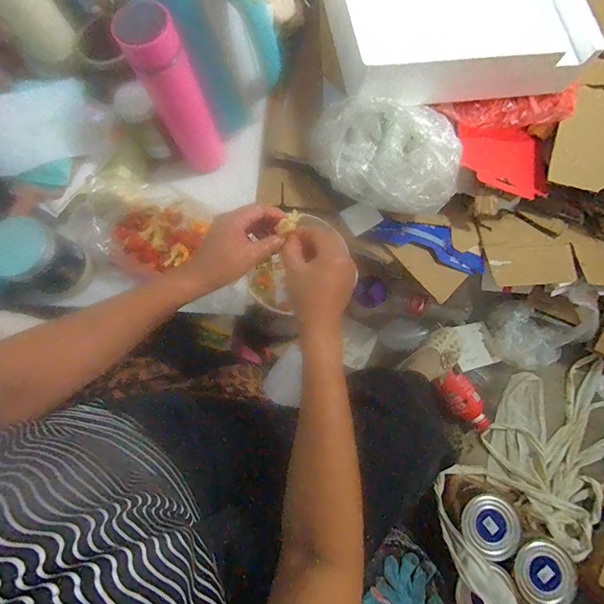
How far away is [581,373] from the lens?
3.097 ft

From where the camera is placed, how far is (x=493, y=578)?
70.3cm

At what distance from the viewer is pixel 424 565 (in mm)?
691

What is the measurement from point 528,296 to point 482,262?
7.80 inches

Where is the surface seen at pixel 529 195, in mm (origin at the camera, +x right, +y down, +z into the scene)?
(495, -232, 760)

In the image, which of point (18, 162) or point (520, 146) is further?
point (520, 146)

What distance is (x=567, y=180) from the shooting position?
750 millimetres

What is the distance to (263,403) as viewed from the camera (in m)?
0.56

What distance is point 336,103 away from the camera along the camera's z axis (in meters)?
0.65

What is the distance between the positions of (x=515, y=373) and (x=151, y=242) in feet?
3.10

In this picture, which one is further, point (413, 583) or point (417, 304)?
point (417, 304)

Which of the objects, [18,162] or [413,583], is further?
[413,583]

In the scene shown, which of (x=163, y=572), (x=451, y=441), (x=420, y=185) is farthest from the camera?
(x=451, y=441)

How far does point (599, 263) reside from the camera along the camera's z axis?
2.682 feet

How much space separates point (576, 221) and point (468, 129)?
1.138 feet

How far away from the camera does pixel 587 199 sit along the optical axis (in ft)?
2.63

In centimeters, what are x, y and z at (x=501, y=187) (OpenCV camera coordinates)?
(42.5, -24.4, 74.5)

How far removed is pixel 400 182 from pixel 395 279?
0.31m

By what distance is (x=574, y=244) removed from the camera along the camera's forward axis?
81.3 cm

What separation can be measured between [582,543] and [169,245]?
3.522 ft

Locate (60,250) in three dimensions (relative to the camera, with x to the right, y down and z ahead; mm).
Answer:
(-345, -74, 499)

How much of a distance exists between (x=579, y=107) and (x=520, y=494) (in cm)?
91.4

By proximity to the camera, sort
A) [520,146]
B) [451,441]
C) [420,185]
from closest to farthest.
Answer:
[420,185] → [520,146] → [451,441]
